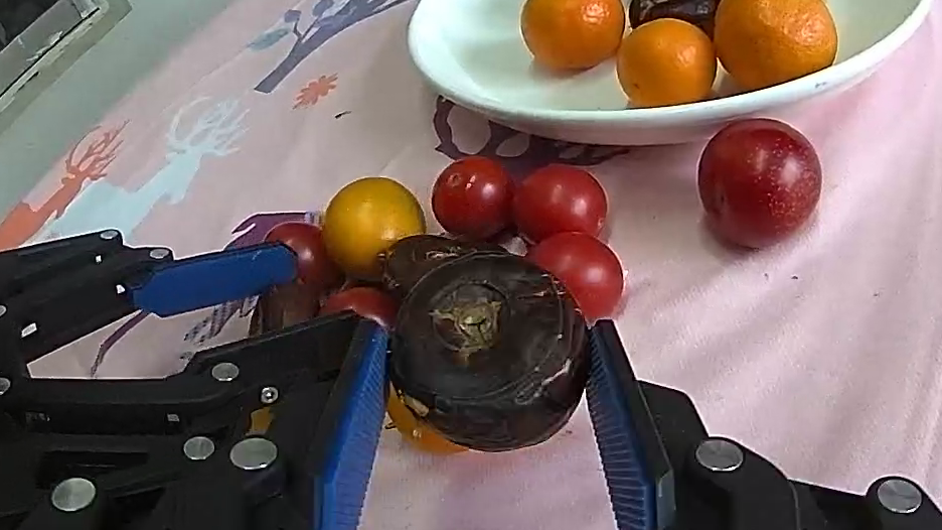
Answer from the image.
Give me the range from the camera to the dark chestnut at pixel (487, 347). No need to be exact. Answer: 114 mm
For this image, determine the depth of the white bowl at pixel (465, 41). No need to be exact. Answer: 309 mm
I'm wondering how far the white bowl at pixel (465, 41) is from the dark chestnut at pixel (487, 347). No need to be exact. Answer: 220 mm
width of the dark chestnut at pixel (487, 347)? No need to be exact. Answer: 38 mm
